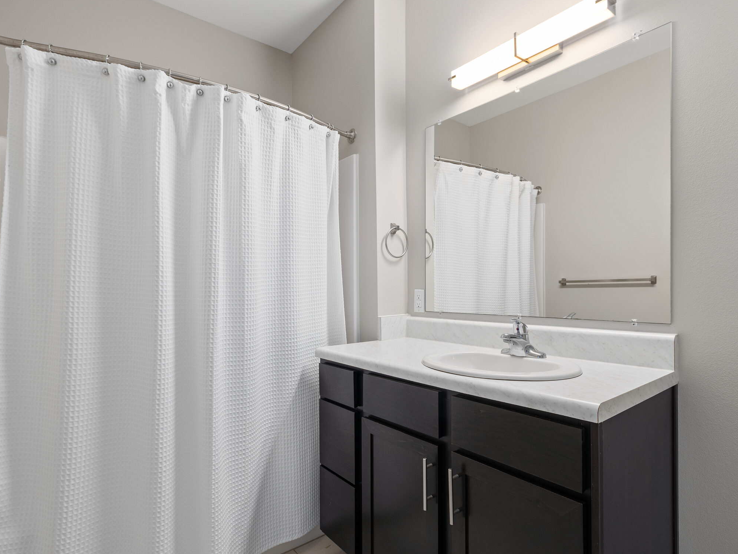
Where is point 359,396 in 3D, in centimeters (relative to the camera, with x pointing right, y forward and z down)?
(-3, 153, 45)

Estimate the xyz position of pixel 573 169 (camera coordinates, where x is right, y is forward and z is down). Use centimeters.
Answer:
(72, 147, -38)

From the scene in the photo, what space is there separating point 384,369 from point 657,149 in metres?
1.09

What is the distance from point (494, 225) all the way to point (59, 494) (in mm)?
1800

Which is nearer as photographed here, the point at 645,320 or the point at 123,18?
the point at 645,320

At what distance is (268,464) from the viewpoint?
167cm

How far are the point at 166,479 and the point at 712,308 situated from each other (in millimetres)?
1762

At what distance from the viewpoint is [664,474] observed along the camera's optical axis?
1132mm

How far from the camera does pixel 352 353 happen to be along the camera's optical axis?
1578mm

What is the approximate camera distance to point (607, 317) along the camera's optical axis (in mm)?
1360

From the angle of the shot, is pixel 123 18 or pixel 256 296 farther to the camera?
pixel 123 18

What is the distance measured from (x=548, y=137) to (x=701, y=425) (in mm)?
1057

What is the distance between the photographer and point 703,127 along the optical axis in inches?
46.6

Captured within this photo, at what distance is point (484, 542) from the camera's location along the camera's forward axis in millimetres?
1066

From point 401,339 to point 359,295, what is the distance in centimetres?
31

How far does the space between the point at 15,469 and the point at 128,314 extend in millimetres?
554

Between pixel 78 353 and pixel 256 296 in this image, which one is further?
pixel 256 296

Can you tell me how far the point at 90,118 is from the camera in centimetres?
139

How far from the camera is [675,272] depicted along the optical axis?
1.22 m

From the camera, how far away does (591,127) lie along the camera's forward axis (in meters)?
1.42

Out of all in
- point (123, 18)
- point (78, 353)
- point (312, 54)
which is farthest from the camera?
point (312, 54)

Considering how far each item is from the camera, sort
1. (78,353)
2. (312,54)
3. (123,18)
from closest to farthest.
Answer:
(78,353)
(123,18)
(312,54)

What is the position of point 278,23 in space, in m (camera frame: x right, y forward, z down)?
(-0.51, 2.35, -1.42)
